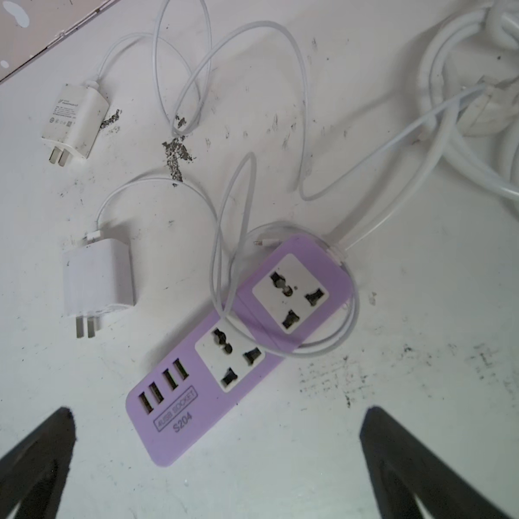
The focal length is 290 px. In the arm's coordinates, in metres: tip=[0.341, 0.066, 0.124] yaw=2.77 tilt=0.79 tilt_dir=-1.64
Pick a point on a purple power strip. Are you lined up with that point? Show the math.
Purple power strip: pixel (237, 355)
Where the gripper would land, going straight down: (258, 387)
Gap right in the picture ≈ -0.012 m
Gap up in the picture ≈ 0.017 m
Picture right, in the arm's axes = (cos(yaw), sin(yaw)) = (cos(2.77), sin(2.77)) = (-0.932, 0.363)
Picture up, in the arm's axes = (-sin(yaw), cos(yaw)) = (-0.363, -0.932)
Move = gap right × picture right + gap up × picture up = -0.012 × (-0.932, 0.363) + 0.017 × (-0.363, -0.932) = (0.005, -0.020) m
New position = tip + move = (0.341, 0.066) + (0.005, -0.020) = (0.346, 0.046) m
Length of the move = √(0.005² + (-0.020)²) = 0.021 m
Lined up (within 0.02 m)? 0.021 ≥ 0.02, so no
